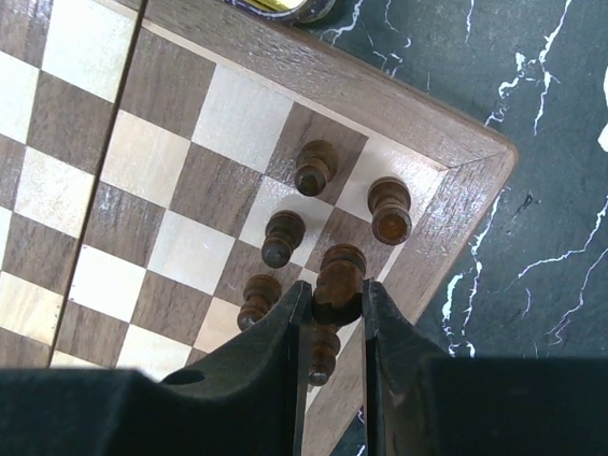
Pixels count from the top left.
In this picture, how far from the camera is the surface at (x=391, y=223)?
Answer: approx. 0.151 m
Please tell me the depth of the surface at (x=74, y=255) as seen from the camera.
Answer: approx. 0.209 m
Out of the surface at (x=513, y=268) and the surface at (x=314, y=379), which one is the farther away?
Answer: the surface at (x=513, y=268)
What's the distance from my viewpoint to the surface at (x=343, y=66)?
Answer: approx. 0.164 m
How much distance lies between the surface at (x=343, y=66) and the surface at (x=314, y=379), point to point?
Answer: approx. 0.112 m
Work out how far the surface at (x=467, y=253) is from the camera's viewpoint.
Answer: approx. 0.211 m
